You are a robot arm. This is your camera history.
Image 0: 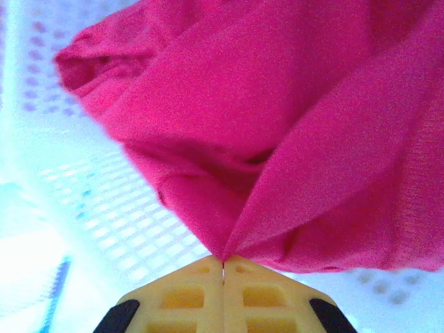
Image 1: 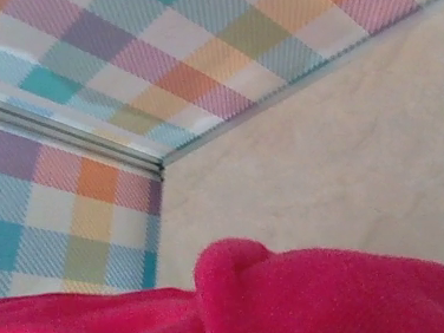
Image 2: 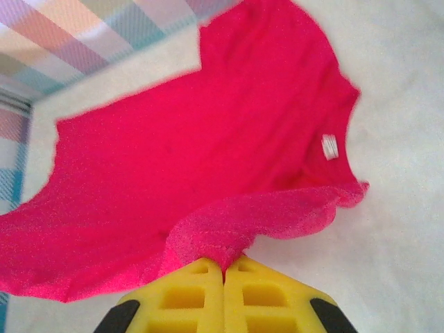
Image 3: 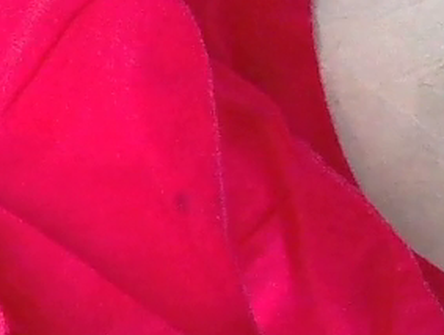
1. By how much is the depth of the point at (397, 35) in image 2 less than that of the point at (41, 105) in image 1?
0.557 m
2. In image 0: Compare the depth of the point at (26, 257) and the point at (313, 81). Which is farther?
the point at (26, 257)
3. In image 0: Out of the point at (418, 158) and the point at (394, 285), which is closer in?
the point at (418, 158)
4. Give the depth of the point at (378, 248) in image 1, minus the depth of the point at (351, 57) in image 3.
0.371 m
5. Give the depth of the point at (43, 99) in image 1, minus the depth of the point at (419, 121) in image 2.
0.571 m
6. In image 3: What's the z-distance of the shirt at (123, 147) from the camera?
around 0.208 m
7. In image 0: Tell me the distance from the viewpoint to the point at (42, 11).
around 0.187 m
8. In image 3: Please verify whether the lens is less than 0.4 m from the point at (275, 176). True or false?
true
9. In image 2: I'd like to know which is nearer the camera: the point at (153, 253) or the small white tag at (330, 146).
the small white tag at (330, 146)
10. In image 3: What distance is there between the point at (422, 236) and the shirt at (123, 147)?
around 0.103 m
